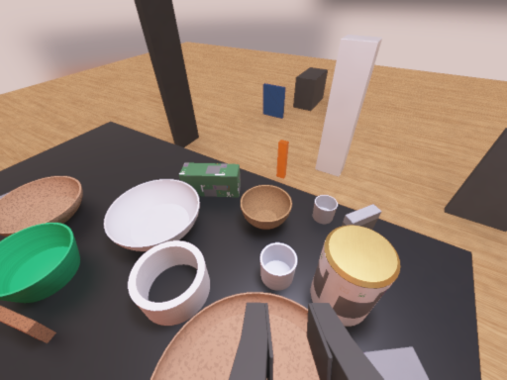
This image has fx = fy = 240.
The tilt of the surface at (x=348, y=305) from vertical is 0 degrees.
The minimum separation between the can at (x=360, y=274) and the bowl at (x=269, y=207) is 85 millimeters.
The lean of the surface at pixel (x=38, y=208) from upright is 88 degrees.
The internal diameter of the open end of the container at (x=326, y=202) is 35 millimeters.
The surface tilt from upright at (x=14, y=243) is 13 degrees.
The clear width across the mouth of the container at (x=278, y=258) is 44 millimeters.
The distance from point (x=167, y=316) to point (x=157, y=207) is 214 millimeters.
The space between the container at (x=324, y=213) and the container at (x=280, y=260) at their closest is 99 millimeters.
